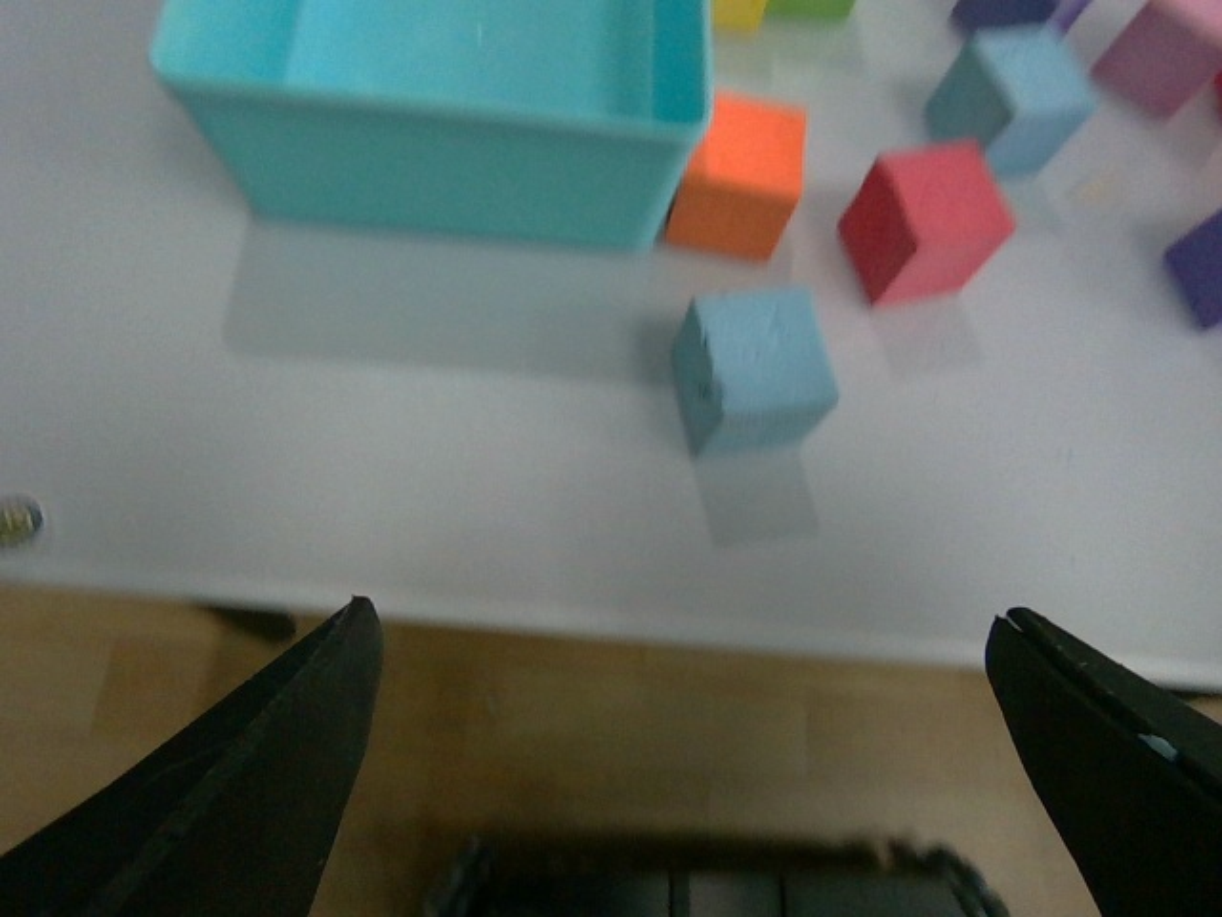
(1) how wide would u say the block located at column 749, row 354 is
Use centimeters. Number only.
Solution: 7.7
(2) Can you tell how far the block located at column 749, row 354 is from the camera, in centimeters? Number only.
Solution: 34.0
